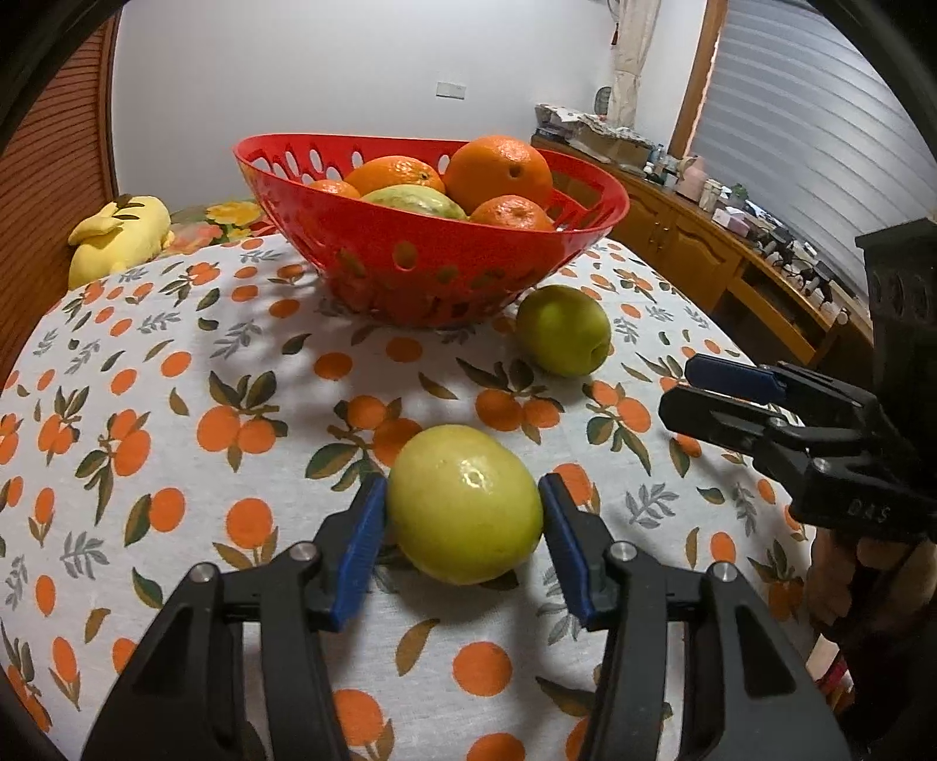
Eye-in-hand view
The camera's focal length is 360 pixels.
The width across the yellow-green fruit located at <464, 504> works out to 5 centimeters.
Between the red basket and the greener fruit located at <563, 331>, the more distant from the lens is the greener fruit.
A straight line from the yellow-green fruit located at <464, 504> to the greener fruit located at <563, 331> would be 11 centimeters long.
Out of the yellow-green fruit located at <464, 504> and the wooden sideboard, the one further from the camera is the wooden sideboard.
